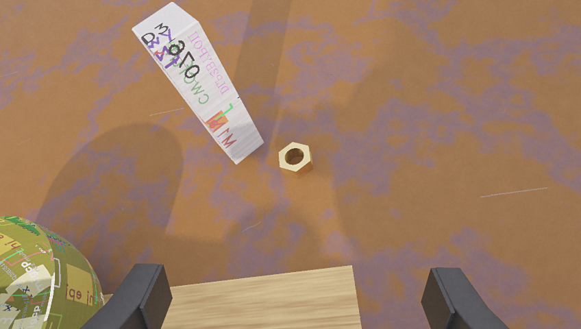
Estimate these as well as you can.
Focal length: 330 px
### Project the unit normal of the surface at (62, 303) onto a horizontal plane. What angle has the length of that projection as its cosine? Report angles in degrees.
1 degree

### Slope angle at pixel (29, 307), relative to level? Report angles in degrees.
0 degrees

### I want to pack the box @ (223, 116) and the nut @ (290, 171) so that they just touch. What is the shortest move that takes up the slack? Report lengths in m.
0.021 m

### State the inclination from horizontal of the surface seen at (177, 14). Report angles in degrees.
0 degrees

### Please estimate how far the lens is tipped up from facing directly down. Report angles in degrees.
35 degrees

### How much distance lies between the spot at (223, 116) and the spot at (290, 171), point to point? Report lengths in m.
0.051 m

